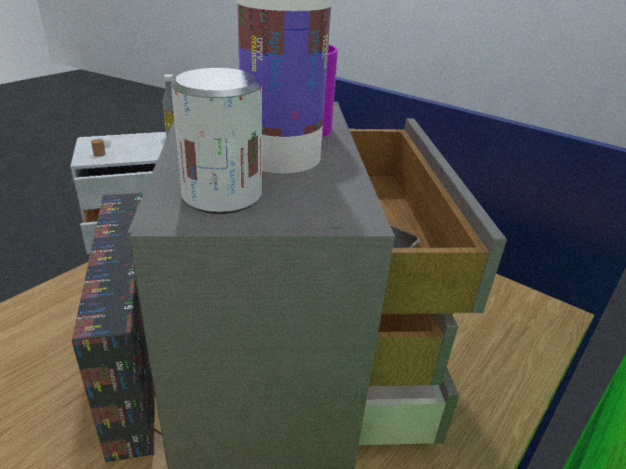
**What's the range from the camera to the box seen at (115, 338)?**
487 millimetres

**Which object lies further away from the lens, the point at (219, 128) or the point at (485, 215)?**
The point at (485, 215)

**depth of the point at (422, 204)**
629 millimetres

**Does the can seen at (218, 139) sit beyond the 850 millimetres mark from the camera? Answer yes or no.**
No

